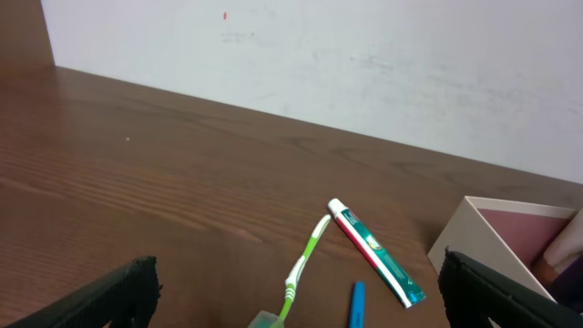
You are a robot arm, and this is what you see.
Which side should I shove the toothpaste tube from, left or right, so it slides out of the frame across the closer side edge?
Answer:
left
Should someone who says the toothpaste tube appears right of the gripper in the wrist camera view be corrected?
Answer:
no
